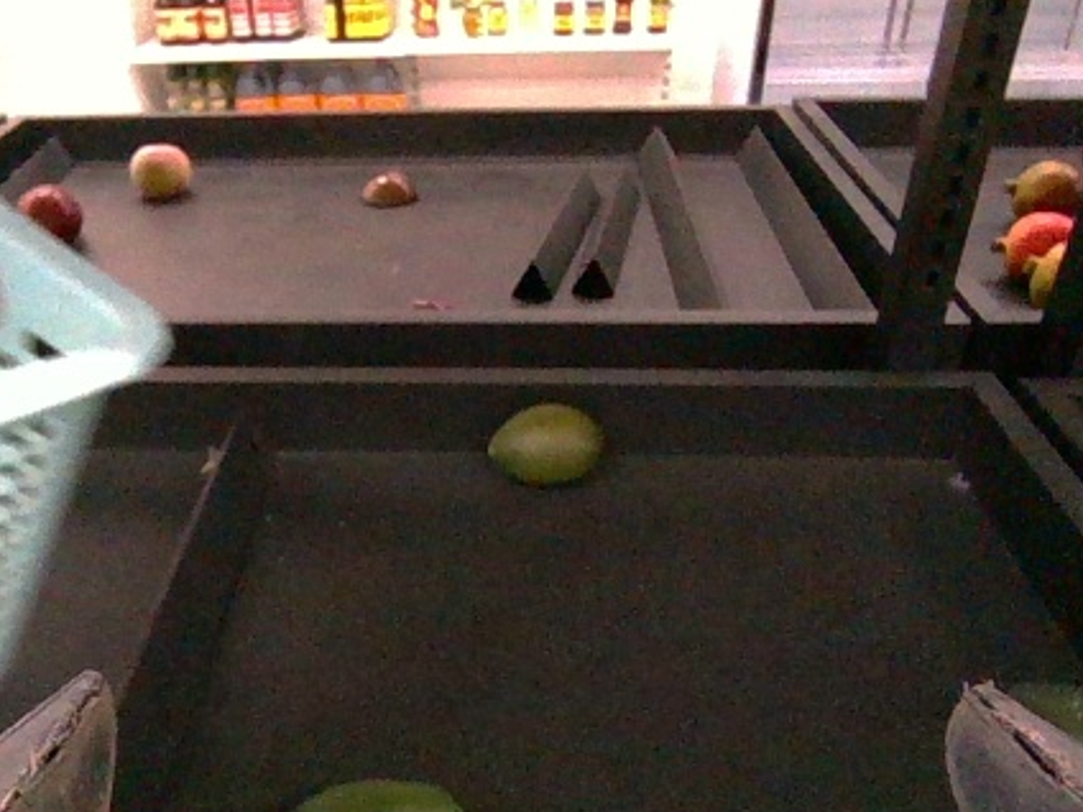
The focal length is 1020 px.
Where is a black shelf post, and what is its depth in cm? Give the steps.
Pixel: (959, 95)
Edges: (926, 100), (998, 119)
Apparent size = sqrt((998 - 926)^2 + (119 - 100)^2) = 74 px
True size ≈ 5.3 cm
Distance = focal length * true size / apparent size = 1020 * 5.3 / 74 = 73.1 cm
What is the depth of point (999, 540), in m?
0.78
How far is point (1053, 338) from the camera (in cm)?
83.2
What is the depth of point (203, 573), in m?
0.70
